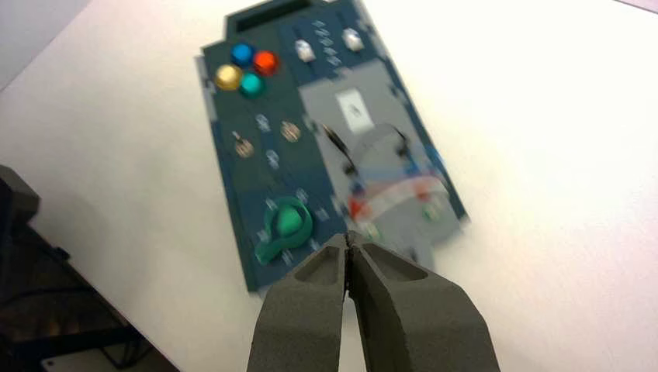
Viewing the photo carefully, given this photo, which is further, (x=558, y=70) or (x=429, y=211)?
(x=558, y=70)

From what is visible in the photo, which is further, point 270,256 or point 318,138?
point 318,138

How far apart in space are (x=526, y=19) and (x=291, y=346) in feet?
1.85

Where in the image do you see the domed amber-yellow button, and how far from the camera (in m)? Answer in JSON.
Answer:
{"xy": [228, 76], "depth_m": 0.387}

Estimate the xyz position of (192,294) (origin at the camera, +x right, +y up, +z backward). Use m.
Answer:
(-0.165, -0.135, -0.403)

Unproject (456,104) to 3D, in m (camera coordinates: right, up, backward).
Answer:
(0.172, 0.107, -0.439)

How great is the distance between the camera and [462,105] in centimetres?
43.7

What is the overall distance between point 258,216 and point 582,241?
358 millimetres

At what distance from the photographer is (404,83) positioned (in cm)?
45.8

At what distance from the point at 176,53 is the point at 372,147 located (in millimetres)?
386

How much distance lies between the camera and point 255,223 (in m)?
0.33

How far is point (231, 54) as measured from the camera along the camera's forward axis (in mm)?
398

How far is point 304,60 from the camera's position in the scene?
38.4cm

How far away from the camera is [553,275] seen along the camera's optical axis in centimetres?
35.9

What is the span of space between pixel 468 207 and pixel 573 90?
0.22 meters

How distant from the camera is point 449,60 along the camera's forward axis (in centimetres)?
46.2

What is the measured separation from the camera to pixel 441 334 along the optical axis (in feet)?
0.23

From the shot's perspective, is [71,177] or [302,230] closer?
[302,230]
